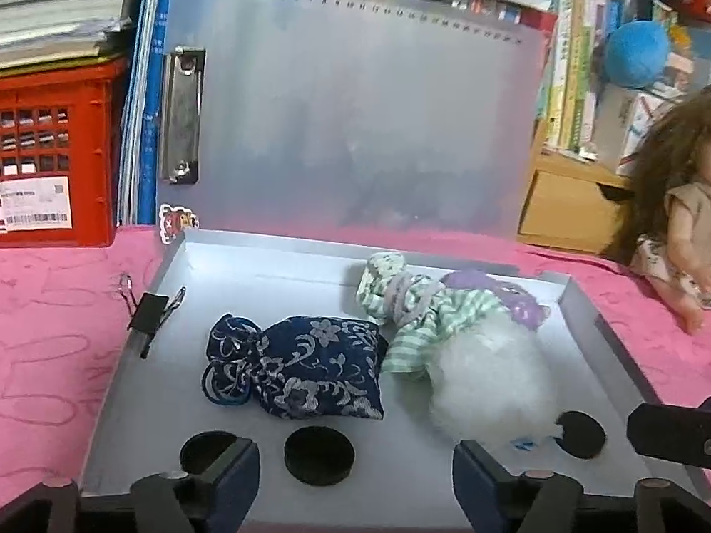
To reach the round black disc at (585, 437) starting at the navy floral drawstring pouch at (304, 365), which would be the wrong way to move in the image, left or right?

left

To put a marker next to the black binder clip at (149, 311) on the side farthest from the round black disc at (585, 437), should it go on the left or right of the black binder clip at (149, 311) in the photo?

left

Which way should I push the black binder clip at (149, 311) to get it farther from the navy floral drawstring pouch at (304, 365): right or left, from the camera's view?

left

